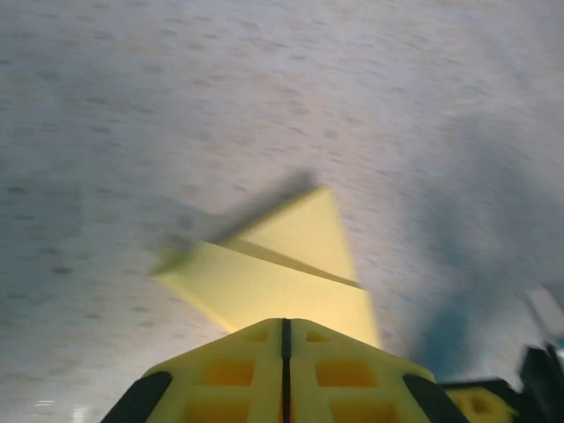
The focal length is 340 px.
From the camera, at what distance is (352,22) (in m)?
0.179

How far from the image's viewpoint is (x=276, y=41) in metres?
0.151

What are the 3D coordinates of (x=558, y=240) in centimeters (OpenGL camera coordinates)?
(30.4, -3.2, -37.3)

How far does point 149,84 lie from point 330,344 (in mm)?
103

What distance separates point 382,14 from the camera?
7.64 inches

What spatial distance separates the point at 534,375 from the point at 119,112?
9.51 inches

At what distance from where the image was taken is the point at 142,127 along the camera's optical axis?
0.118 meters

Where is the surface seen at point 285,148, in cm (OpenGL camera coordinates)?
(0.1, 2.8, -15.4)

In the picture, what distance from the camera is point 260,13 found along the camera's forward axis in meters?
0.145

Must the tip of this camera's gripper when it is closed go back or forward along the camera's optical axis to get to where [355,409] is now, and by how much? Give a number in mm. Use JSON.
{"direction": "back", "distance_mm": 35}

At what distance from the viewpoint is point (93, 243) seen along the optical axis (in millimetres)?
109

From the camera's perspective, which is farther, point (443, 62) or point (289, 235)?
point (443, 62)

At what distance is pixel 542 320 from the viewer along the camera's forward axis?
0.493 feet

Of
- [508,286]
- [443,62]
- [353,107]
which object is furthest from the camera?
[508,286]

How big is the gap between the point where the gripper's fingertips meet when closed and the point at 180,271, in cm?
5.0

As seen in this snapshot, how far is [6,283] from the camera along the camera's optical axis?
96mm

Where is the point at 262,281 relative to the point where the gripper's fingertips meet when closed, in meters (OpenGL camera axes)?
(-0.009, 0.006, -0.045)

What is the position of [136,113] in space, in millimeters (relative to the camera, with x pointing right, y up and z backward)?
(-50, 33, -116)

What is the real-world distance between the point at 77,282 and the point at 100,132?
0.048 m

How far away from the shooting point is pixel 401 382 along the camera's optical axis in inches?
2.36

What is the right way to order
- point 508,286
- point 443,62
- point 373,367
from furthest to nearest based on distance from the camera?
1. point 508,286
2. point 443,62
3. point 373,367

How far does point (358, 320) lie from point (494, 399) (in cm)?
8.6

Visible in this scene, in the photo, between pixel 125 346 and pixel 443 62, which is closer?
pixel 125 346

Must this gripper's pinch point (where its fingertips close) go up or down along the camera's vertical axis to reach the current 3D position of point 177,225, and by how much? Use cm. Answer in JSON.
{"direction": "up", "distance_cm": 2.9}

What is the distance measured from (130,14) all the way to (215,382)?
11.7cm

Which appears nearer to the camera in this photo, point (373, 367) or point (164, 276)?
point (373, 367)

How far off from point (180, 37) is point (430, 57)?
0.170 meters
